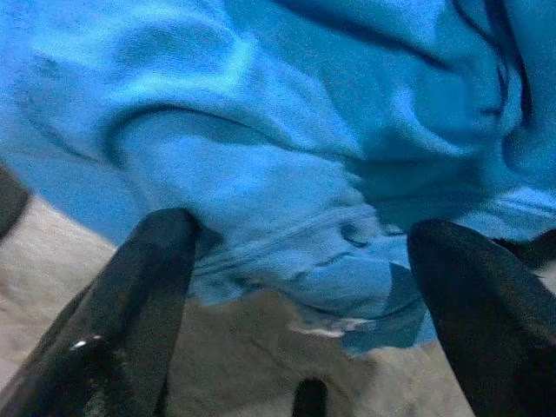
Q1. Is pixel (542, 219) at a shallower depth than pixel (174, 166)?
A1. no

Q2. does the camera sit more than 2.4 inches from pixel (298, 19)
A2. yes

Q3. Range to pixel (452, 140)? A rough figure will do. Tell me briefly.
A3. Somewhere near 4 inches.

Q4. What depth would a depth sensor at the camera report for pixel (120, 153)? A rough figure will do. Tell me briefly.
A4. 4 inches from the camera.

Q5. How far does pixel (331, 13) lie from the point of view of this shot? A rough figure will do. Answer in a sentence.
A5. I'd say 4 inches.

Q6. how far is it pixel (174, 166) to pixel (542, 219)
A rough figure will do. Tell me briefly.
A6. Around 5 inches, point to point.

